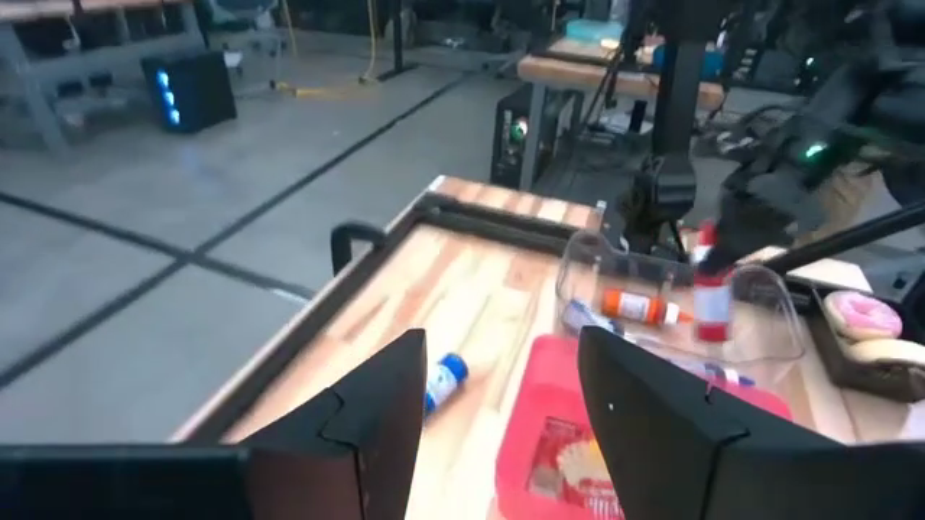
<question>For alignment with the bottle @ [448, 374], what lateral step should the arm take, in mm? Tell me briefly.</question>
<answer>My estimate is 30 mm left.</answer>
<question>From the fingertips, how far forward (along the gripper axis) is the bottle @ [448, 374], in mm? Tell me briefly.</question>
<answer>346 mm.</answer>
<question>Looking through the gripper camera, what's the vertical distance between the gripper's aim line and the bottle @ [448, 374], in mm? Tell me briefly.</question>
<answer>234 mm down in the wrist view.</answer>
